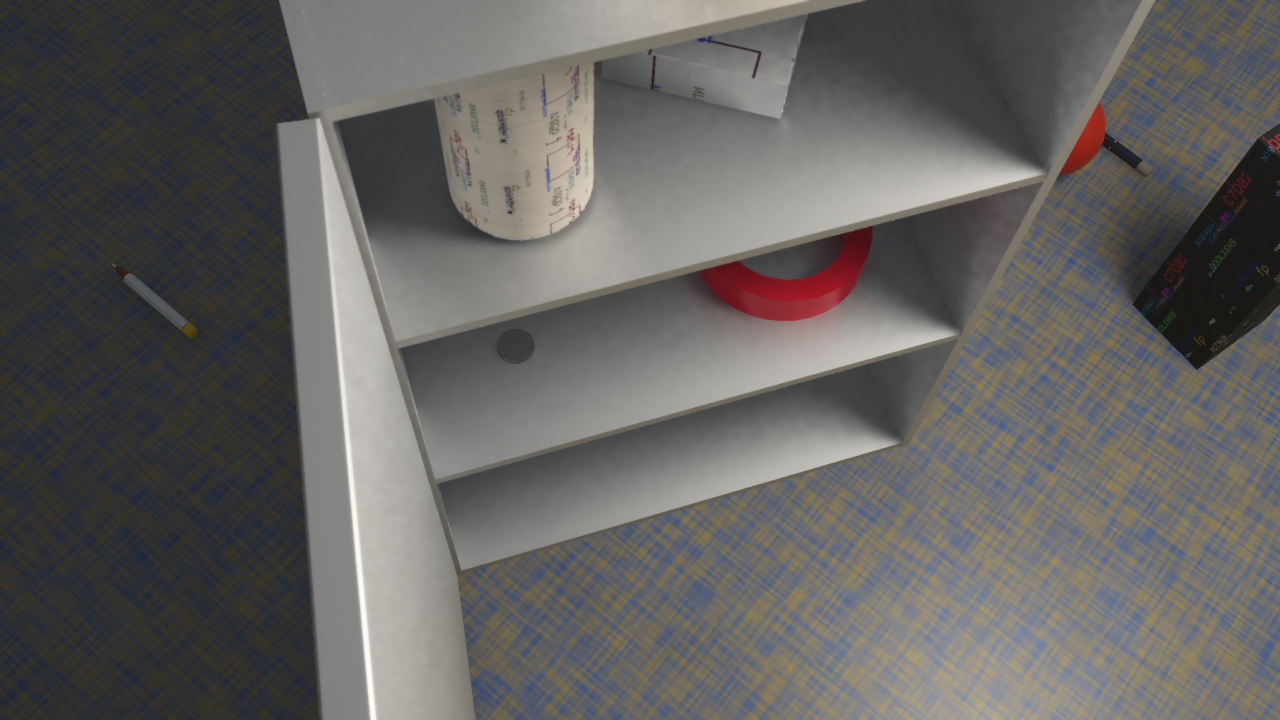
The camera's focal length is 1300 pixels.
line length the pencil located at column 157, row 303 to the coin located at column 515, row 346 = 0.33 m.
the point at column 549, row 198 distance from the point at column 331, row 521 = 0.24 m.
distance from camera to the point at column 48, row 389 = 0.90 m.
